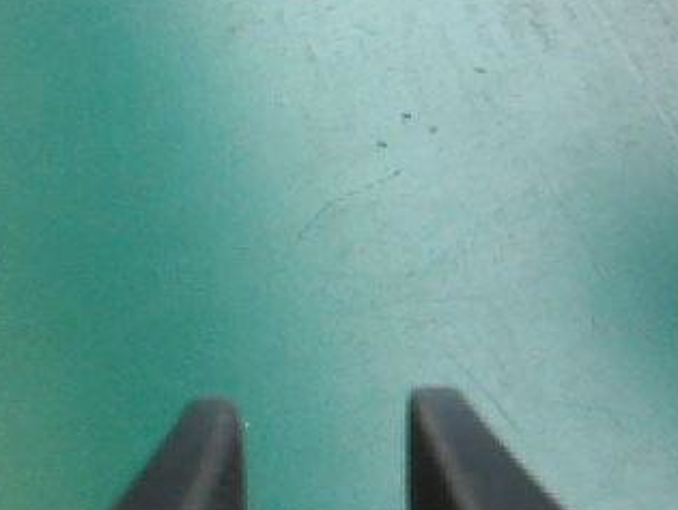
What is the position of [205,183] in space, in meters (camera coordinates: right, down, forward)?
(-0.042, -0.022, 0.333)

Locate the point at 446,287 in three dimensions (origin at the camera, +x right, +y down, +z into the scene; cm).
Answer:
(3.0, 0.9, 29.9)

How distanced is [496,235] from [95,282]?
0.390ft

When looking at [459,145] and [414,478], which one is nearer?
[414,478]

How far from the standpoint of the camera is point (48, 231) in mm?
332

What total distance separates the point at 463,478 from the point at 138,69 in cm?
29.6

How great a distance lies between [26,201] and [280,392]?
114 mm

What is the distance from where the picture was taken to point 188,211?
328 millimetres

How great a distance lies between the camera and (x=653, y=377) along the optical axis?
0.275 m

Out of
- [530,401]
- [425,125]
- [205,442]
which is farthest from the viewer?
[425,125]

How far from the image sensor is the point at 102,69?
1.216 ft

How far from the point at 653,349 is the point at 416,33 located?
13.9 cm

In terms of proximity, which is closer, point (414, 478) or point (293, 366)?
point (414, 478)

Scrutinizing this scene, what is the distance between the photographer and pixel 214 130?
1.137ft

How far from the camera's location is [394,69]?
35.1 centimetres

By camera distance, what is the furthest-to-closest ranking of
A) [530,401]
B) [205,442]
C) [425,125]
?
[425,125]
[530,401]
[205,442]

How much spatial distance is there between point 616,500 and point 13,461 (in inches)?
6.08

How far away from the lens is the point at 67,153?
34.9 centimetres

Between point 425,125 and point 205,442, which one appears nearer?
point 205,442

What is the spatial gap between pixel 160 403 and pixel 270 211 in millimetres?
69

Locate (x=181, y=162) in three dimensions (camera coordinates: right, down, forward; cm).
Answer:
(-5.1, -3.0, 34.0)

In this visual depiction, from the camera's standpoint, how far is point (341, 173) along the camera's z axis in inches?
12.90

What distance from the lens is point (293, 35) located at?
1.206 feet
